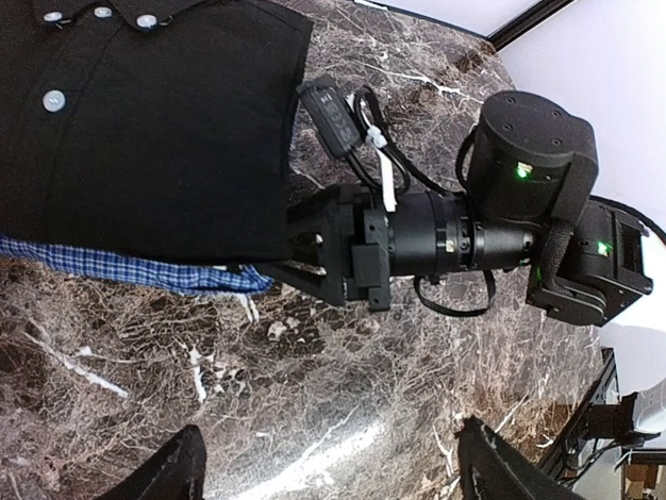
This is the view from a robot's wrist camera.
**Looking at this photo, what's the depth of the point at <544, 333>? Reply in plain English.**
The depth of the point at <544, 333> is 46.7 cm.

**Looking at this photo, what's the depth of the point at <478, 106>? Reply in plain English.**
The depth of the point at <478, 106> is 51.2 cm.

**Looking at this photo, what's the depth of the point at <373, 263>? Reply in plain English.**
The depth of the point at <373, 263> is 20.7 cm.

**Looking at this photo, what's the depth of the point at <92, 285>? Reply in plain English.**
The depth of the point at <92, 285> is 21.3 cm.

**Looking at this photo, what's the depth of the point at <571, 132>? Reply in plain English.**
The depth of the point at <571, 132> is 16.2 cm.

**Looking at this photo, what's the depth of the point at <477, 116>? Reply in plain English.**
The depth of the point at <477, 116> is 50.1 cm.

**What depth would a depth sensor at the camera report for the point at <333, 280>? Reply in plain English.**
From where the picture was taken, the point at <333, 280> is about 22.6 cm away.

